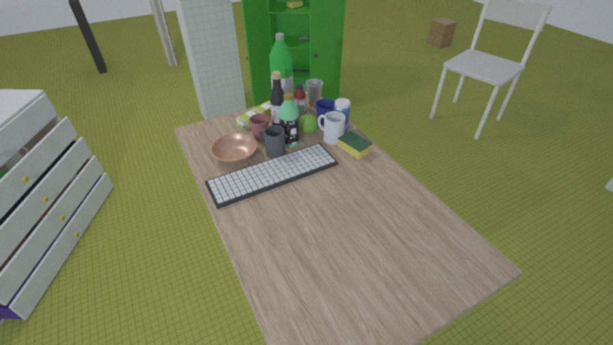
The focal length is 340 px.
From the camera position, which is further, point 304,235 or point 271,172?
point 271,172

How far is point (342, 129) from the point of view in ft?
4.020

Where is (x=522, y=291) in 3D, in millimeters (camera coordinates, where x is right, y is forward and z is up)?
(1031, 1605, -571)

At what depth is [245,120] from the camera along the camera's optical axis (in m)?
1.318

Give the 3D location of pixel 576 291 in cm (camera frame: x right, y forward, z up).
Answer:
(128.9, 160.5, -57.0)

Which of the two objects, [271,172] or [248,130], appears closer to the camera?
[271,172]

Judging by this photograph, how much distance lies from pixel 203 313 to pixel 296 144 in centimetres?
90.6

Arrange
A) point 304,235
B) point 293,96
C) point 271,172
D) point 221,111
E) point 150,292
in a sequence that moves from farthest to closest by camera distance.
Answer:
point 221,111 > point 150,292 > point 293,96 > point 271,172 > point 304,235

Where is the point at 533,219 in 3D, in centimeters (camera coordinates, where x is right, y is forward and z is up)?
(130.9, 193.9, -27.1)

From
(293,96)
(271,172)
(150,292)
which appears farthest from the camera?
(150,292)

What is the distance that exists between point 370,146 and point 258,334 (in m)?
0.945

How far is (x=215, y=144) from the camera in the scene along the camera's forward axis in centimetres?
120.6

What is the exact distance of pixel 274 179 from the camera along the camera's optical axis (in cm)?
109.8

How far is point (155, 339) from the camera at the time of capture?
56.94 inches

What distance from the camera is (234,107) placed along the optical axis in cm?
264.4

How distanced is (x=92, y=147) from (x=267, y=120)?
6.144 feet

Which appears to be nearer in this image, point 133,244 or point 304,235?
point 304,235

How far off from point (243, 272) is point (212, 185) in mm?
332

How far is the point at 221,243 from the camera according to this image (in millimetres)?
1818

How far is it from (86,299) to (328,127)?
1.398 meters

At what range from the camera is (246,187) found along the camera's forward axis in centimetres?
106.6

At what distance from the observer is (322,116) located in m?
1.251

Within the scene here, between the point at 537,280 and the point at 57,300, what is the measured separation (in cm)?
230.7
